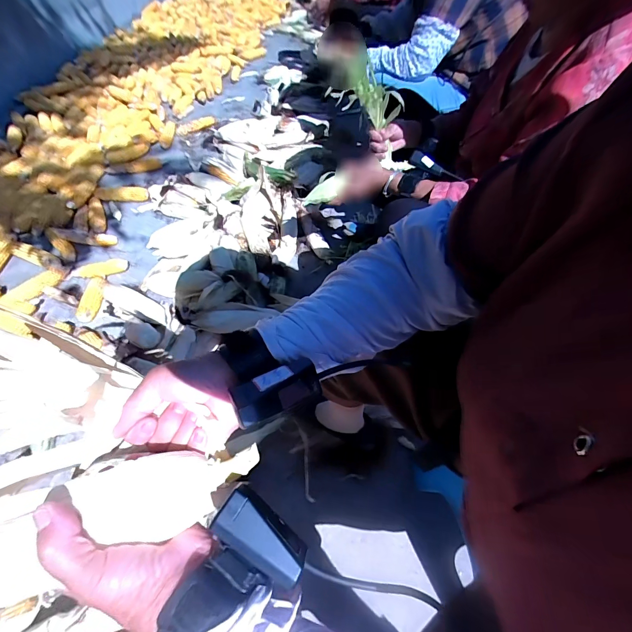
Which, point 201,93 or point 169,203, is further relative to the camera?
point 201,93

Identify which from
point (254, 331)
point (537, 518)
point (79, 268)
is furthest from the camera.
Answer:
point (79, 268)

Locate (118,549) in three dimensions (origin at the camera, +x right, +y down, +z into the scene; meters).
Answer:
(-0.127, 0.150, 0.219)

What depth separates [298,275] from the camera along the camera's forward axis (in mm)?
1041

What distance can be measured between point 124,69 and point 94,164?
3.093ft

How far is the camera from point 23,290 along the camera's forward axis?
0.956 m

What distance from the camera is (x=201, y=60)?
6.478ft

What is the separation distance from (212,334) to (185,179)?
72.5 centimetres

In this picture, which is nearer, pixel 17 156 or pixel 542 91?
pixel 542 91

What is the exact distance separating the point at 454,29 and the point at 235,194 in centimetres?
81.7

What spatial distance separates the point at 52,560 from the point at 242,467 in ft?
0.401

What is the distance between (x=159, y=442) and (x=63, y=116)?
2.026 metres

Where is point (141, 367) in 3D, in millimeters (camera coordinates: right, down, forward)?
(-390, 116, 764)

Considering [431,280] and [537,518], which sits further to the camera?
[431,280]

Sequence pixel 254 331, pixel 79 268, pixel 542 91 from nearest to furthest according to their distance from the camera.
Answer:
1. pixel 254 331
2. pixel 542 91
3. pixel 79 268

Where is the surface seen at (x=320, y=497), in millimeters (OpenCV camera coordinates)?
(10, 370, 695)

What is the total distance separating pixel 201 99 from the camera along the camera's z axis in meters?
1.769

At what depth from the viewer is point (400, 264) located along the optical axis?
1.091 feet

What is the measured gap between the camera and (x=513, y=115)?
0.608 metres

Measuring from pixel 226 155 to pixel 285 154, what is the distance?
0.239 m

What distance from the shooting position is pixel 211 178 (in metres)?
1.230

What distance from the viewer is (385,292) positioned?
1.053 ft

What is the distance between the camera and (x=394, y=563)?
2.053 feet
